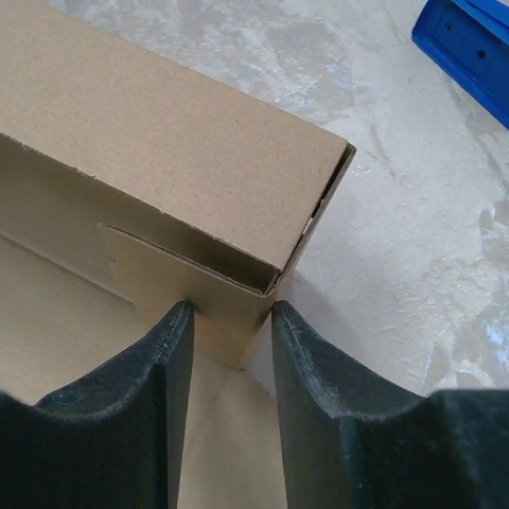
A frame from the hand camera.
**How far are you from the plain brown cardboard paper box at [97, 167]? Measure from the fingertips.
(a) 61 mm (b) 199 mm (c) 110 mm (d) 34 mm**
(a) 61 mm

